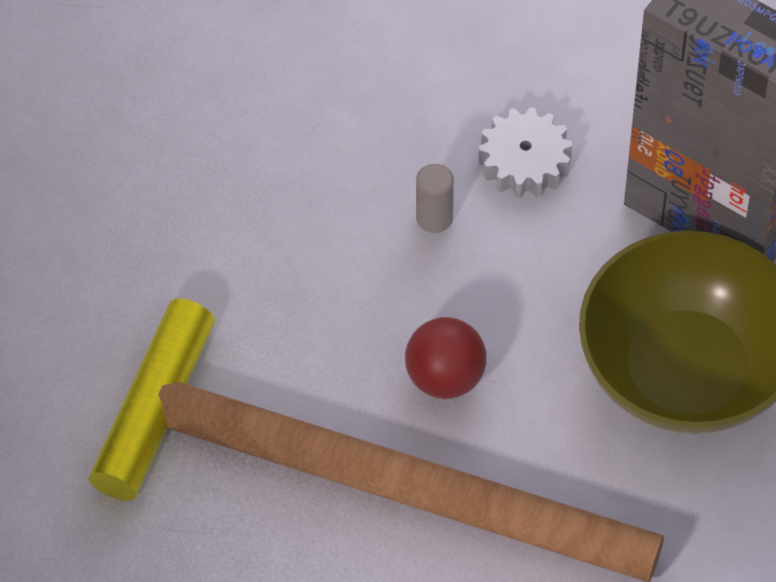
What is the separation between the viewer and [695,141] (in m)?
1.65

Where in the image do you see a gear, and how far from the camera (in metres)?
[525,152], 1.739 metres

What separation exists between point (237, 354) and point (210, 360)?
1.5 centimetres

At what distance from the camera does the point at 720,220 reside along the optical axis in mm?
1688

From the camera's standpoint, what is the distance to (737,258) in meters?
1.68

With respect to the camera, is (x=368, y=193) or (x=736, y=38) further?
(x=368, y=193)

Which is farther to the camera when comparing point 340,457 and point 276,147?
point 276,147

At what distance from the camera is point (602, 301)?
1677mm

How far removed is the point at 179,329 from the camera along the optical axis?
1.67 m

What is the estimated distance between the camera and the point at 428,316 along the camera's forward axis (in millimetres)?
1702

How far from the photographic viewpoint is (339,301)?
1707 mm

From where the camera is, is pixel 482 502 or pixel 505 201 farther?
pixel 505 201

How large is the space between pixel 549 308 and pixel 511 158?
9.0 cm

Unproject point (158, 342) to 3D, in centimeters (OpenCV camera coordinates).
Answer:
(-12.0, 2.7, 166.6)

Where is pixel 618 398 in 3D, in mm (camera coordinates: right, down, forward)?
(118, 55, 1629)

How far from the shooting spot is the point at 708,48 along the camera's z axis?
1573 millimetres

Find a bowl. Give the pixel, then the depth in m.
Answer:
(684, 331), 1.692 m

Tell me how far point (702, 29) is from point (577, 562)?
0.914 feet

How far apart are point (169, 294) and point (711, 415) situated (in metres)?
0.30
